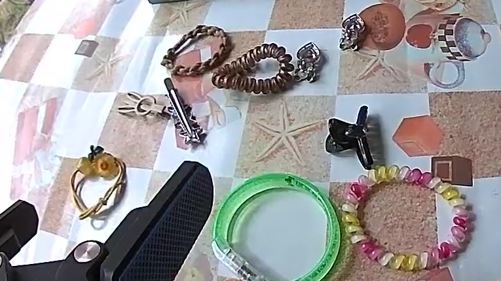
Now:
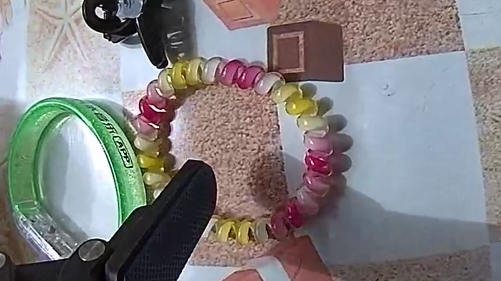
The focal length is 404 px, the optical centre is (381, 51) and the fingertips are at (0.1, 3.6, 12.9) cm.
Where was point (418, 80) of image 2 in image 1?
out of view
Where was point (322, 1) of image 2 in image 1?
[461, 147]
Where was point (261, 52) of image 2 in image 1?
[428, 169]
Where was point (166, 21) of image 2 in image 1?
[370, 146]
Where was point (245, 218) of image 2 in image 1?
[411, 256]
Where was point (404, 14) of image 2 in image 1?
out of view
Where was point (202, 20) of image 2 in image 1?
[391, 149]
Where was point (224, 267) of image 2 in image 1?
out of view
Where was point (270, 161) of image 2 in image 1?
[429, 226]
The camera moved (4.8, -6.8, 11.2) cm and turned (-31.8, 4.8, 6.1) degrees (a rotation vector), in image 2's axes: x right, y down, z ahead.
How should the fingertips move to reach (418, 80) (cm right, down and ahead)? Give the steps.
In image 1: out of view, so can't triangulate
Estimated depth ≈ 13.0 cm
Right of the camera = (x − centre x) × depth ÷ focal length = (418 − 381) × 13.0 ÷ 404 = 1.2 cm
Down from the camera = (y − centre y) × depth ÷ focal length = (80 − 51) × 13.0 ÷ 404 = 0.9 cm
Offset = (right, down, depth) − fingertips = (1.2, 0.9, 13.0) − (0.1, 3.6, 12.9) = (1.1, -2.7, 0.1) cm
Between the fingers? no
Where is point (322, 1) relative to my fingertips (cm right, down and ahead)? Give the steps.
In image 1: (461, 147)
Lens distortion: small
Corrected for the turn = (461, 147) rotated by (31.8, -4.8, -6.1) degrees = (425, -91)
Shift in x = 425 − 322 = 103 px
Pixels from centre = 425 − 381 = 44 px
Depth = (focal length × move right − pixels from centre × move ahead) ÷ shift = (404 × 4.8 − 44 × 11.2) ÷ 103 = (1939.2 − 492.8) ÷ 103 = 1446.4 ÷ 103 = 14.0 cm
Right of the camera = (x − centre x) × depth ÷ focal length = (322 − 381) × 14.0 ÷ 404 = -2.0 cm
Down from the camera = (y − centre y) × depth ÷ focal length = (1 − 51) × 14.0 ÷ 404 = -1.7 cm
Offset = (right, down, depth) − fingertips = (-2.0, -1.7, 14.0) − (0.1, 3.6, 12.9) = (-2.1, -5.3, 1.1) cm
Between the fingers? no
